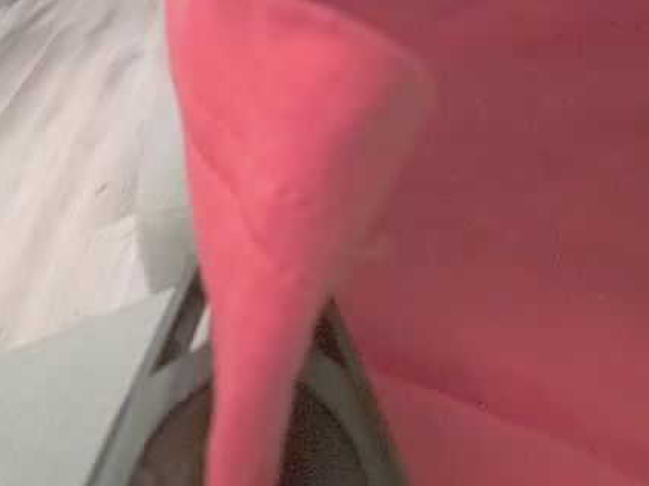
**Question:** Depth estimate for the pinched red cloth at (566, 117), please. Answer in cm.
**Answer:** 12.2 cm

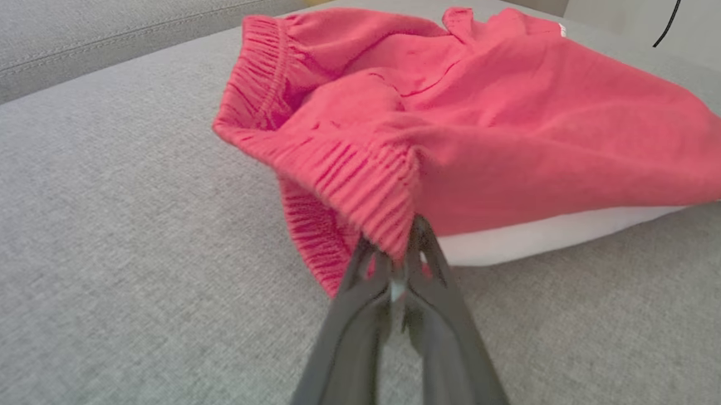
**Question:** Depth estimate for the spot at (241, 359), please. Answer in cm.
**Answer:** 12.4 cm

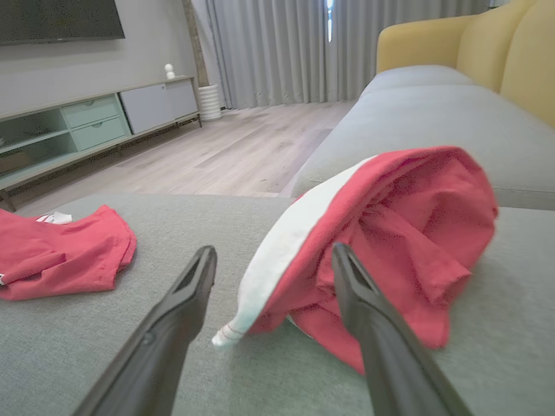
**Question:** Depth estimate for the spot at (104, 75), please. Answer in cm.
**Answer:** 237.8 cm

